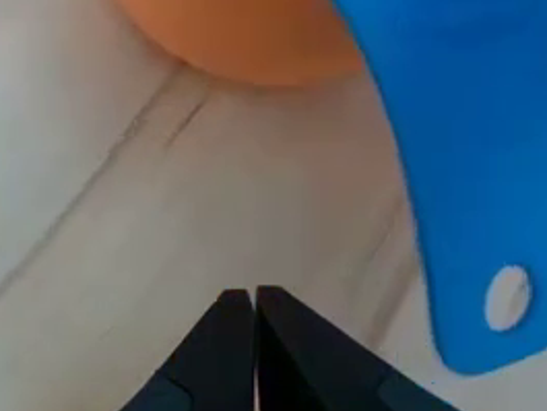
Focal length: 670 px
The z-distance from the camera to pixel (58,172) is 5.4 inches.
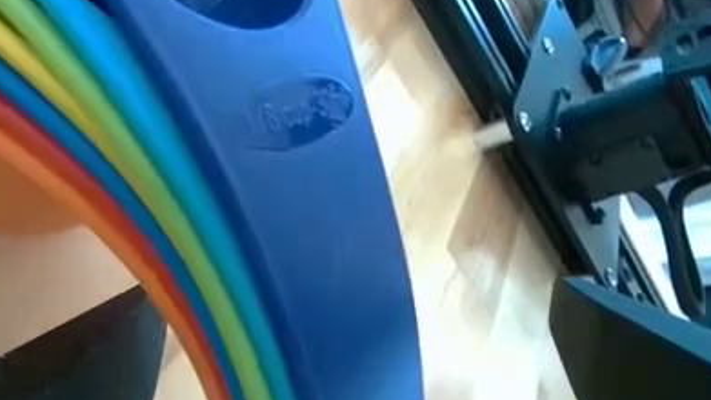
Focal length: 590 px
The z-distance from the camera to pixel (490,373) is 10.0 inches.
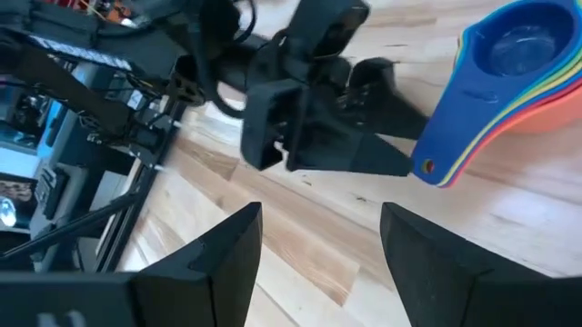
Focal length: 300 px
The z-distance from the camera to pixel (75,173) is 38.2 inches.
